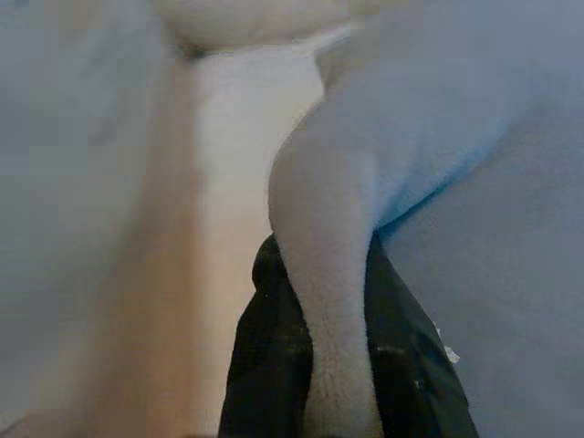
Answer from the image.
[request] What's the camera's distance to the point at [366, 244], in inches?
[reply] The point at [366, 244] sits about 2.7 in away.
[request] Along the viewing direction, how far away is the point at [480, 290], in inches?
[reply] The camera is 3.6 in from the point at [480, 290].
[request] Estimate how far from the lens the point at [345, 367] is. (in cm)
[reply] Maybe 5.7 cm.
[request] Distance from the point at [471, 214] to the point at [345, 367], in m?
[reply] roughly 0.065 m
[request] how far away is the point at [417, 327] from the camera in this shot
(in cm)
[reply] Estimated at 6.0 cm.
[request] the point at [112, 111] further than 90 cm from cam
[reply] no
